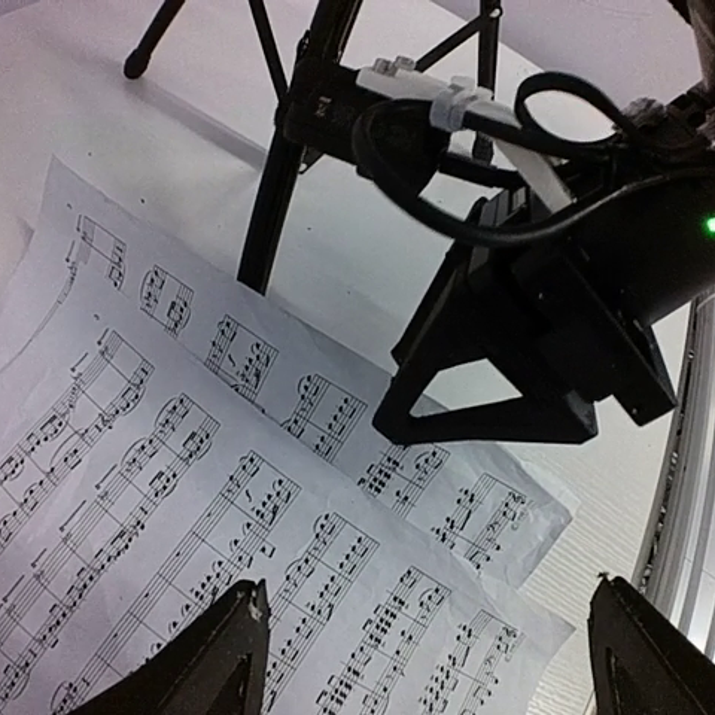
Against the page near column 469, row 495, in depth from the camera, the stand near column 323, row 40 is closer.
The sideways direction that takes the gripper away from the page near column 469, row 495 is left.
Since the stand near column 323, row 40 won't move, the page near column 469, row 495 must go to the left in the image to meet it.
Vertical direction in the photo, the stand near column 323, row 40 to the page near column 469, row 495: down.
